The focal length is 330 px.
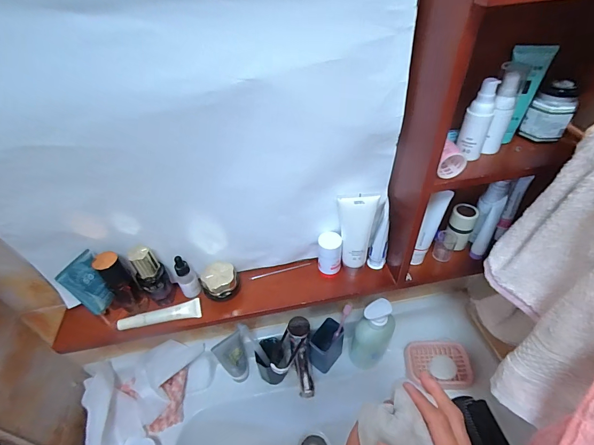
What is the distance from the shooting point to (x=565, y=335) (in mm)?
333

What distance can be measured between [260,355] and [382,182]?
1.395 ft

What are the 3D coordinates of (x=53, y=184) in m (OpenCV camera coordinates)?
(-0.281, -0.044, 0.374)

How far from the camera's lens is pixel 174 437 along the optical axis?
2.074ft

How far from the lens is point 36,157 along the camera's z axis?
1.141 feet

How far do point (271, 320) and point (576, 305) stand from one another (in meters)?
0.513

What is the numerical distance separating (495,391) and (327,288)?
0.264m

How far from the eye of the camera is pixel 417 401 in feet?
1.059

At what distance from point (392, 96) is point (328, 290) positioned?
12.59 inches

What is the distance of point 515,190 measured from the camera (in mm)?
514

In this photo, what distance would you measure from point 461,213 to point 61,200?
0.565 metres

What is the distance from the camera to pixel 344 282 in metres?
0.555

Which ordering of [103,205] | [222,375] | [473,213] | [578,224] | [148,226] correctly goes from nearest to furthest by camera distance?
[578,224]
[103,205]
[148,226]
[473,213]
[222,375]

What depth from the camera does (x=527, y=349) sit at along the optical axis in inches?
14.83

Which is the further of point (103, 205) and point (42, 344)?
point (42, 344)

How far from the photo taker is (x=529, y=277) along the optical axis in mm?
379

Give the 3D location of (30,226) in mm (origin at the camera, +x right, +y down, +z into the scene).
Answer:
(-327, 5, 398)

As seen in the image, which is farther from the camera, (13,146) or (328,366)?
(328,366)

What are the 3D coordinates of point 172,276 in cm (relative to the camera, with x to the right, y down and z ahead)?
(-19.5, 8.5, 51.0)

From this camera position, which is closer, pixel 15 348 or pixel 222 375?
pixel 15 348

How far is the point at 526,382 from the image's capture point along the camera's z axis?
391mm

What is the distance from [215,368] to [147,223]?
0.405 m

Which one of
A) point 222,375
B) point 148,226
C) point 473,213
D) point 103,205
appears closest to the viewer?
point 103,205
